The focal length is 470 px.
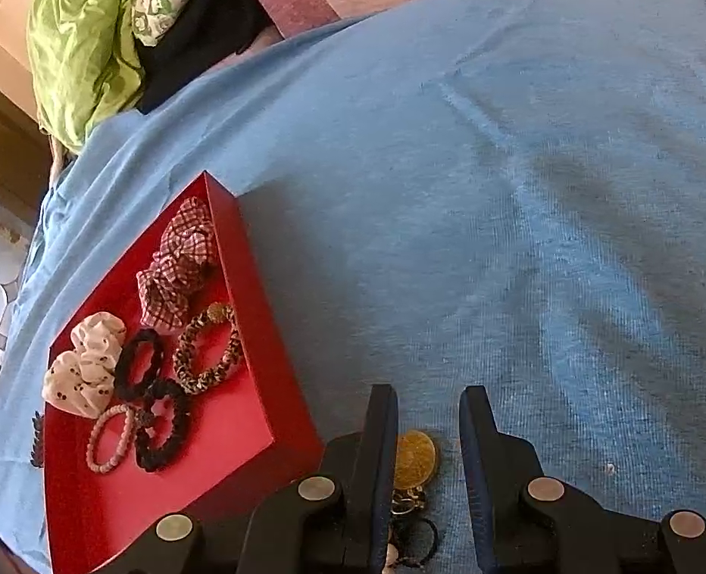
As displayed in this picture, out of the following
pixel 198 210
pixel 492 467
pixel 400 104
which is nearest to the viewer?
pixel 492 467

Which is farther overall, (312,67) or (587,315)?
(312,67)

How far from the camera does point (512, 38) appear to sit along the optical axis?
0.864 feet

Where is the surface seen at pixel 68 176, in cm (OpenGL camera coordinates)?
(-46.9, 17.2, -63.8)

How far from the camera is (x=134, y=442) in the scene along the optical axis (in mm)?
270

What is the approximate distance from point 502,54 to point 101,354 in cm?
36.0

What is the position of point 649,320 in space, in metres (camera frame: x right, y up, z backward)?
(0.105, -0.013, -0.142)

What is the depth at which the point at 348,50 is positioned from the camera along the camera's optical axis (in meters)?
0.39

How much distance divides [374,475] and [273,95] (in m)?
0.42

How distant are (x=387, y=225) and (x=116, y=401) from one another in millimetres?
248

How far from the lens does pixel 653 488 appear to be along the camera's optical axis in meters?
0.12

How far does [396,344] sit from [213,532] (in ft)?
0.46

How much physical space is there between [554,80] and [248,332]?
212 millimetres

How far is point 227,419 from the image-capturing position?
0.24 meters

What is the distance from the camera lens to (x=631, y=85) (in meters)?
0.19

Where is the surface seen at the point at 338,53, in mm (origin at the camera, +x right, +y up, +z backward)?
(-20, 220, -402)

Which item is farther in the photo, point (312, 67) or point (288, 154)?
point (312, 67)

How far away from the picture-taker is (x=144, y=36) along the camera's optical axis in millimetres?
548

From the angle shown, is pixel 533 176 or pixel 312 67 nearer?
pixel 533 176

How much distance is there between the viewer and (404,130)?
27.6cm

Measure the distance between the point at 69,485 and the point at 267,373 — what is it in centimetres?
24.0

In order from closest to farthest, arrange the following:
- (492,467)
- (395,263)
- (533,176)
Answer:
(492,467)
(533,176)
(395,263)

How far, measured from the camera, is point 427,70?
0.975 feet
